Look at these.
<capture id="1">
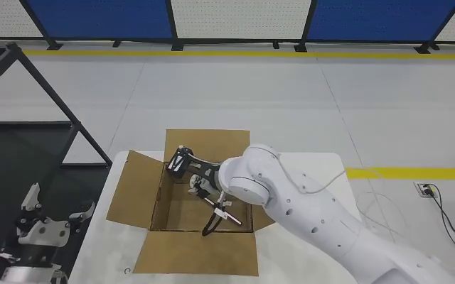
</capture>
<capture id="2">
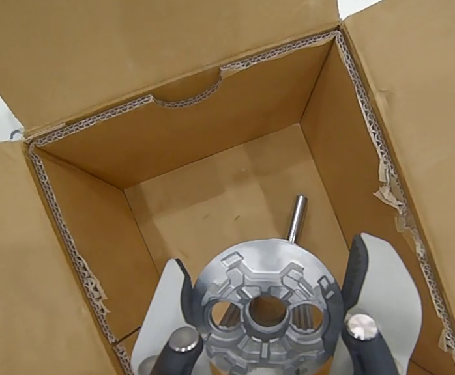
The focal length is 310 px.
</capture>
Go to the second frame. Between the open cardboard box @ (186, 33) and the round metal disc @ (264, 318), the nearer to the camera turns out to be the round metal disc.
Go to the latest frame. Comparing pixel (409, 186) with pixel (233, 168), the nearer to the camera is pixel (409, 186).
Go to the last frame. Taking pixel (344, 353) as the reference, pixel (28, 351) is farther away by 4.8 in.
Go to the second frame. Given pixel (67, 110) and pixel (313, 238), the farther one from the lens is pixel (313, 238).
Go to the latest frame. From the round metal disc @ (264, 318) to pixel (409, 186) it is 6.4 in.
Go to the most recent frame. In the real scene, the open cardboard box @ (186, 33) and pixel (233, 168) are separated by 6.9 in, point to point.
